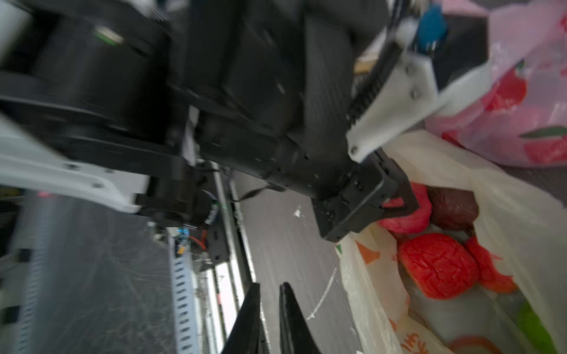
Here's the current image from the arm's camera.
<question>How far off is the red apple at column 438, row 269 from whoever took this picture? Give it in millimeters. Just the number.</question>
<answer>214</answer>
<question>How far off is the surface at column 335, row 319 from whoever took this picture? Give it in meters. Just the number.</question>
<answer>0.277</answer>
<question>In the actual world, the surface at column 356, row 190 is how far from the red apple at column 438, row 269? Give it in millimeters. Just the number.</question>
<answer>163</answer>
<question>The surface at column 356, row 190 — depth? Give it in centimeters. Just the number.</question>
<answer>14.2</answer>
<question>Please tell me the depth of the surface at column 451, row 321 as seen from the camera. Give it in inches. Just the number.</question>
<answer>9.4</answer>
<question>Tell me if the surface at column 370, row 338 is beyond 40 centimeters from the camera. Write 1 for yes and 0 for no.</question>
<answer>0</answer>
